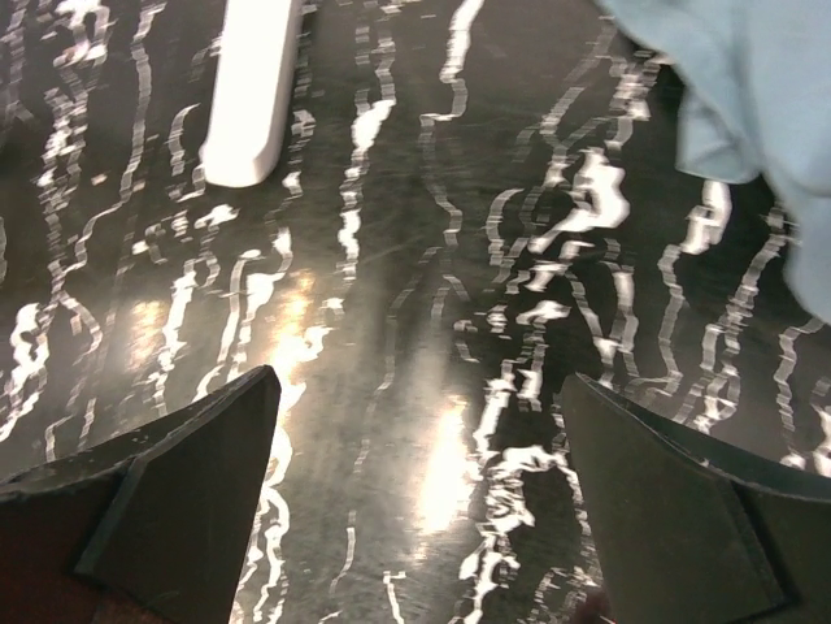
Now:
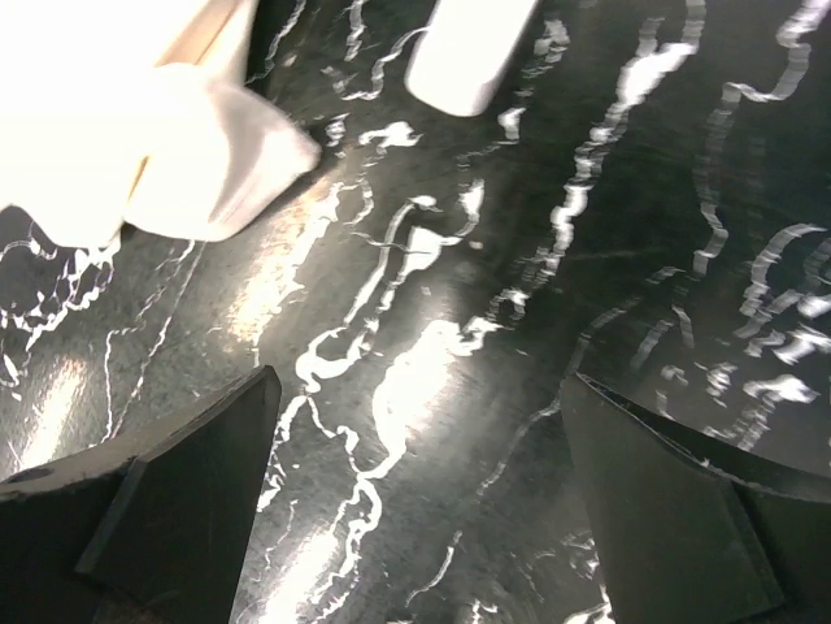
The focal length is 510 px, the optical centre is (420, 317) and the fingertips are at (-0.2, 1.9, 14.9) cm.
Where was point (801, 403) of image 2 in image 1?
[562, 318]
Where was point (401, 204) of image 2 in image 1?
[236, 261]
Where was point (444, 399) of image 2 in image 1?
[307, 399]
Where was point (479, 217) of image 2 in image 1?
[293, 253]
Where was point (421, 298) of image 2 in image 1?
[269, 325]
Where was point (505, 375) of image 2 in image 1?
[345, 365]
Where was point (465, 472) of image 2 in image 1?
[341, 456]
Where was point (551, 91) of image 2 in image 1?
[312, 155]
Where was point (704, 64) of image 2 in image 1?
[403, 108]
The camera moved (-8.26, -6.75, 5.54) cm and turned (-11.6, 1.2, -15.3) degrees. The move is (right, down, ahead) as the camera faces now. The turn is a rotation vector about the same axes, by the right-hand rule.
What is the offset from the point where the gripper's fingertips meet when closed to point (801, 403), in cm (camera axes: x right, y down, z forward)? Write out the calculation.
In image 1: (562, 318)
Lens distortion: small
Corrected for the turn = (562, 318) rotated by (11.6, -1.2, 15.3) degrees = (561, 252)
Disparity in x = 561 - 801 = -240 px
Pixels from centre = 561 - 420 = 141 px
Depth = (focal length * move right - pixels from centre * move ahead) / disparity = (510 * (-8.26) - 141 * 5.54) / (-240) = (-4212.6 - 781.14) / (-240) = -4993.74 / (-240) = 20.8 cm
Right of the camera ~ 15.8 cm
Down from the camera ~ 3.6 cm
From the fingertips = (right, down, depth) - fingertips = (15.8, 3.6, 20.8) - (-0.2, 1.9, 14.9) = (16.0, 1.7, 5.9) cm
If I closed now, would that point be between the fingertips? no
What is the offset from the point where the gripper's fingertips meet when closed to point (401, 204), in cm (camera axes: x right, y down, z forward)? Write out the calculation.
In image 1: (236, 261)
Lens distortion: small
Corrected for the turn = (236, 261) rotated by (11.6, -1.2, 15.3) degrees = (250, 101)
Disparity in x = 250 - 401 = -151 px
Pixels from centre = 250 - 420 = -170 px
Depth = (focal length * move right - pixels from centre * move ahead) / disparity = (510 * (-8.26) - (-170) * 5.54) / (-151) = (-4212.6 - (-941.8)) / (-151) = -3270.8 / (-151) = 21.7 cm
Right of the camera = (x - centre x) * depth / focal length = (401 - 420) * 21.7 / 510 = -0.8 cm
Down from the camera = (y - centre y) * depth / focal length = (204 - 317) * 21.7 / 510 = -4.8 cm
From the fingertips = (right, down, depth) - fingertips = (-0.8, -4.8, 21.7) - (-0.2, 1.9, 14.9) = (-0.6, -6.7, 6.8) cm
If I closed now, would that point be between the fingertips? no
